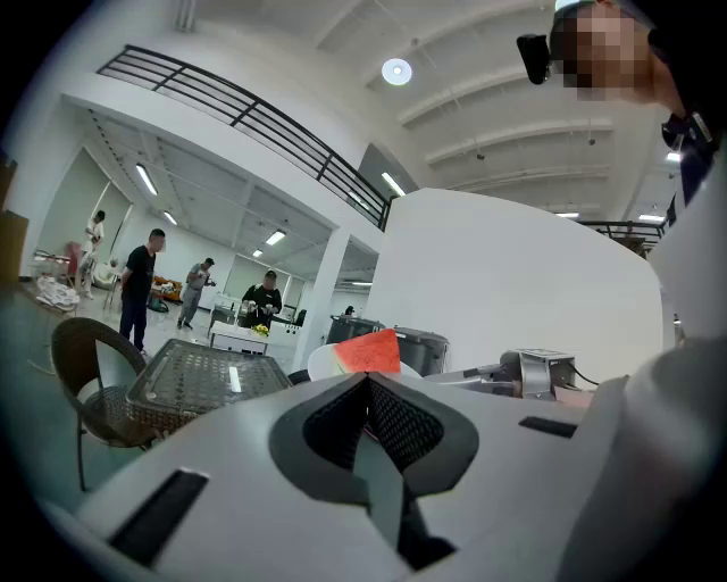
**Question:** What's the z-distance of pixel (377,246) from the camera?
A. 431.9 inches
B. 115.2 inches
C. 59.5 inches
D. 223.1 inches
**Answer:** B.

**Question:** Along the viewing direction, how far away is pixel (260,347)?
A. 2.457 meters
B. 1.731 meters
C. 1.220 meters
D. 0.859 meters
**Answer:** B.

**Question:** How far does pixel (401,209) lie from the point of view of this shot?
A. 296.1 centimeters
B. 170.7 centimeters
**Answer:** A.

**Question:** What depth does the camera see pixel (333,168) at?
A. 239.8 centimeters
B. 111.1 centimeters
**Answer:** A.

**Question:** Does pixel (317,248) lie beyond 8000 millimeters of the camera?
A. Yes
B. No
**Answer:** B.

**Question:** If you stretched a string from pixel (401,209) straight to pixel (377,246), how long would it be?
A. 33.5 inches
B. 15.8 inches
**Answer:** A.

